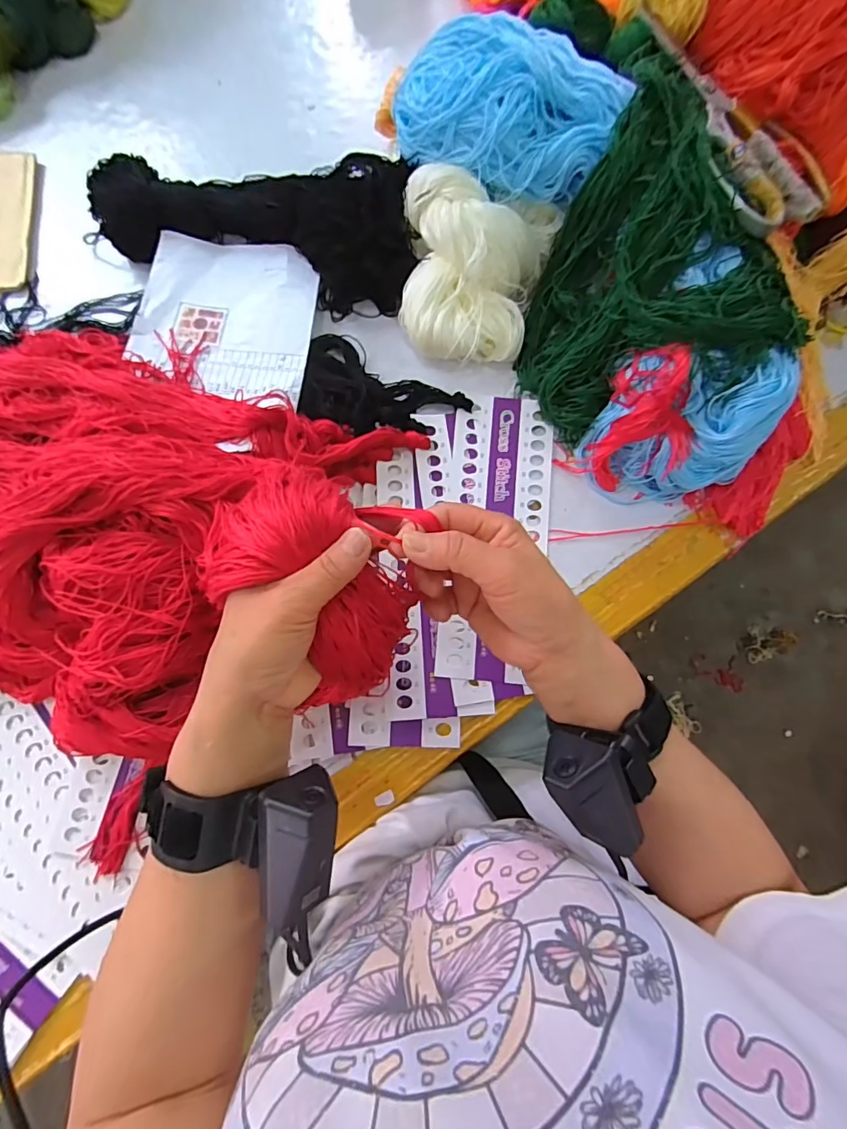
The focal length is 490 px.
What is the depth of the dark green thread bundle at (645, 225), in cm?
38.6
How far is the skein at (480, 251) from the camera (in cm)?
40.5
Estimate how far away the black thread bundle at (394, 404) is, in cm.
41.1
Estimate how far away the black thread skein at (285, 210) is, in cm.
42.6
